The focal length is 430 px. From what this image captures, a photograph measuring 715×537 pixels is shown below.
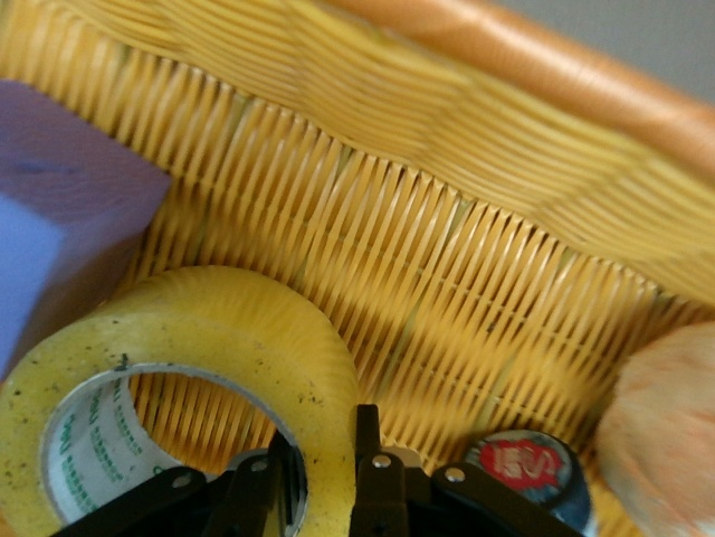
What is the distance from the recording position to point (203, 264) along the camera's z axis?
171mm

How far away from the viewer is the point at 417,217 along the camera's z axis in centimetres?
16.1

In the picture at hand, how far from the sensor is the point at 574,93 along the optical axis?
8.4cm

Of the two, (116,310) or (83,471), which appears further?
(83,471)

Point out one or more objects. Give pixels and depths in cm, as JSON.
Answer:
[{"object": "small blue-white can", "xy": [524, 470], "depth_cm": 16.6}, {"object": "tray floor", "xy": [447, 201], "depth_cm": 15.9}, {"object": "purple cube", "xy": [56, 224], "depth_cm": 10.7}, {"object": "tape", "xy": [257, 324], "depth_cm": 12.3}]

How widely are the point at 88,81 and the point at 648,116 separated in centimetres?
16.7

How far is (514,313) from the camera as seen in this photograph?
0.170m

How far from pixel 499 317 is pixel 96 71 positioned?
17.1 centimetres

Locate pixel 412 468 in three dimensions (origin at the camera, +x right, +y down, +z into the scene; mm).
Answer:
(15, 57, 124)

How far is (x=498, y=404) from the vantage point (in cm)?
18.2

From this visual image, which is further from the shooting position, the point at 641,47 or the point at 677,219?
the point at 641,47

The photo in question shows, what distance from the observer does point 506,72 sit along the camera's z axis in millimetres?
85

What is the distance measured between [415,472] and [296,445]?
0.035 metres

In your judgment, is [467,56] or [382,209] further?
[382,209]

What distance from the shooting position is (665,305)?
16.3cm

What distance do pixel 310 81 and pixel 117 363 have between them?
0.093m

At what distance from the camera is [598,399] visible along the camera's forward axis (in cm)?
17.8

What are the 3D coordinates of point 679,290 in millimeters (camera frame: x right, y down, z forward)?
(114, 7, 153)
